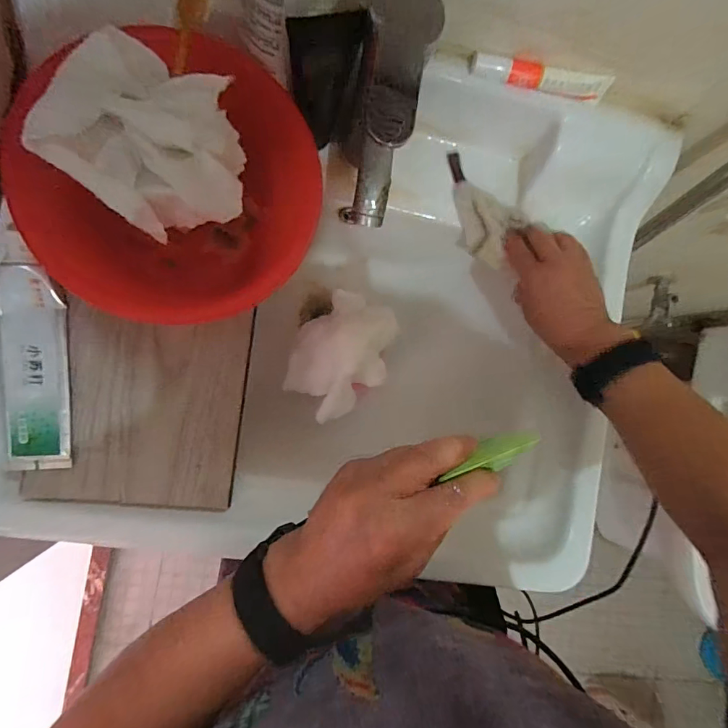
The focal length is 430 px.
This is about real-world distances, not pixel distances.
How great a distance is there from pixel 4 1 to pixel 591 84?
0.486 metres

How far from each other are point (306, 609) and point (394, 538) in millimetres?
70

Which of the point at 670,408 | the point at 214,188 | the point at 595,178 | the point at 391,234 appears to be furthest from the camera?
the point at 391,234

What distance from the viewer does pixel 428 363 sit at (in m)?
0.512

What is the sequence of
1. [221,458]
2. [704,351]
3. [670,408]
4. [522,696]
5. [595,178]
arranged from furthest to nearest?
[704,351]
[595,178]
[221,458]
[670,408]
[522,696]

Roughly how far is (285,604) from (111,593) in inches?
40.67

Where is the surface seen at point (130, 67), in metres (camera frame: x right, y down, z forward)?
(-0.150, -0.190, 0.275)

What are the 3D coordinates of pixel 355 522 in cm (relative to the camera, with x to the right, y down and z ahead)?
(-0.4, 8.1, 21.8)

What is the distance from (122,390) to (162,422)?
0.043 metres

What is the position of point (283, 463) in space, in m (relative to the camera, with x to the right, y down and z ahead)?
(-0.091, 0.112, 0.481)

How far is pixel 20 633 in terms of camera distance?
1.573 m

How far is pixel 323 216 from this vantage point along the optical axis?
529mm

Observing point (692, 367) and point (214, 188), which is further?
point (692, 367)

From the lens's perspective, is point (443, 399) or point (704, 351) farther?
point (704, 351)

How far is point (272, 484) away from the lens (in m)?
0.468

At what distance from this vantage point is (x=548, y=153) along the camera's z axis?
1.418 ft

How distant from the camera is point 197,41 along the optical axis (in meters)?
0.331

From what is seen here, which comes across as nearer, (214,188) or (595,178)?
(214,188)

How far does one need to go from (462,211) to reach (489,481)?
322 millimetres

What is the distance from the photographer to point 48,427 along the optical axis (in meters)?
0.360

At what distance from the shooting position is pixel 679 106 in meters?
0.394

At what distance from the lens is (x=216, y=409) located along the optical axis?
1.292 ft

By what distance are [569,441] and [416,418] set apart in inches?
6.53
